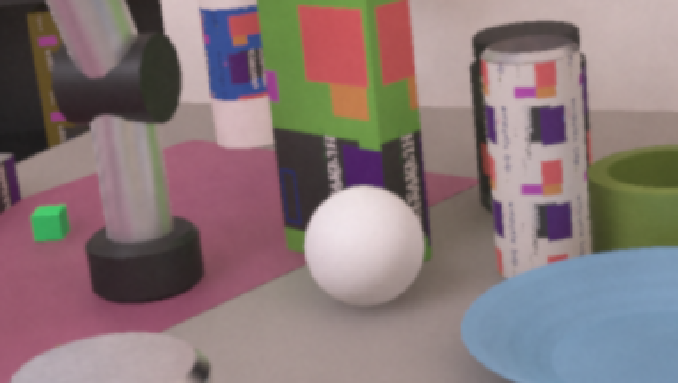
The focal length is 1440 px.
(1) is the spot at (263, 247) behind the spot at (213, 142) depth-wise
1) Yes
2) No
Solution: 2
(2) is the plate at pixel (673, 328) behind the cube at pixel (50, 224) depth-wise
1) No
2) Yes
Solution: 1
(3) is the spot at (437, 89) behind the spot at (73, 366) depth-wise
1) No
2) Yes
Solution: 2
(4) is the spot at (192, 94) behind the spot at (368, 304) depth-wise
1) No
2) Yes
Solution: 2
